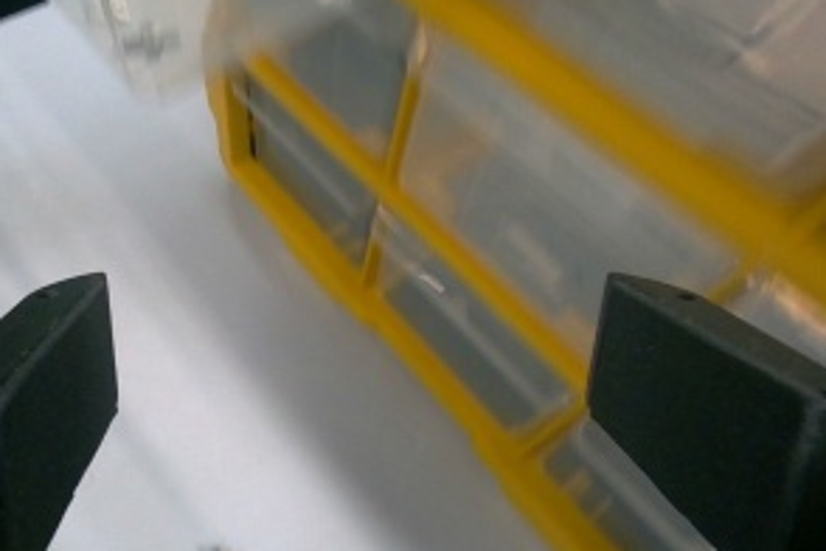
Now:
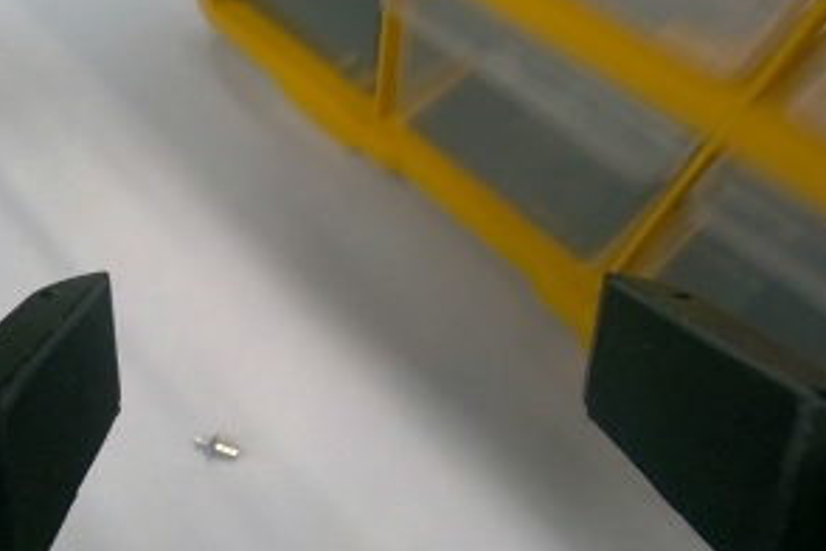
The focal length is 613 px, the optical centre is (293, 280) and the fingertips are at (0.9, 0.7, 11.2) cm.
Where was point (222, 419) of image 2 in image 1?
[224, 531]
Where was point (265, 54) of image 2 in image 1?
[273, 211]
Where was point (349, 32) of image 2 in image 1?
[342, 206]
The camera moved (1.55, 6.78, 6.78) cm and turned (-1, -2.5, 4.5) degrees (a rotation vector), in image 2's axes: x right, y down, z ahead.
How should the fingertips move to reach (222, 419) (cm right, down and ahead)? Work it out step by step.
Match in image 1: (224, 531)
Lens distortion: small
With the camera's turn undone = (224, 531) rotated by (1, 2.5, -4.5) degrees = (271, 521)
Parallax in y = 521 − 419 = 102 px
Pixels from centre = 521 − 280 = 241 px
Depth = (focal length × move down − pixels from centre × move ahead) / parallax = (613 × 6.78 − 241 × 6.78) / 102 = (4156.14 − 1633.98) / 102 = 2522.16 / 102 = 24.7 cm
Right of the camera = (x − centre x) × depth / focal length = (222 − 293) × 24.7 / 613 = -2.9 cm
Down from the camera = (y − centre y) × depth / focal length = (419 − 280) × 24.7 / 613 = 5.6 cm
Offset = (right, down, depth) − fingertips = (-2.9, 5.6, 24.7) − (0.9, 0.7, 11.2) = (-3.8, 4.9, 13.5) cm
Is that point where the fingertips would close? no
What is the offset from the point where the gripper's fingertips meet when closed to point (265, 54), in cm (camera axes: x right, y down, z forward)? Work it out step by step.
Match in image 1: (273, 211)
Lens distortion: small
With the camera's turn undone = (273, 211) rotated by (1, 2.5, -4.5) degrees = (294, 201)
Parallax in y = 201 − 54 = 147 px
Pixels from centre = 201 − 280 = -79 px
Depth = (focal length × move down − pixels from centre × move ahead) / parallax = (613 × 6.78 − (-79) × 6.78) / 147 = (4156.14 − (-535.62)) / 147 = 4691.76 / 147 = 31.9 cm
Right of the camera = (x − centre x) × depth / focal length = (265 − 293) × 31.9 / 613 = -1.5 cm
Down from the camera = (y − centre y) × depth / focal length = (54 − 280) × 31.9 / 613 = -11.8 cm
Offset = (right, down, depth) − fingertips = (-1.5, -11.8, 31.9) − (0.9, 0.7, 11.2) = (-2.4, -12.5, 20.7) cm
Is that point where the fingertips would close? no
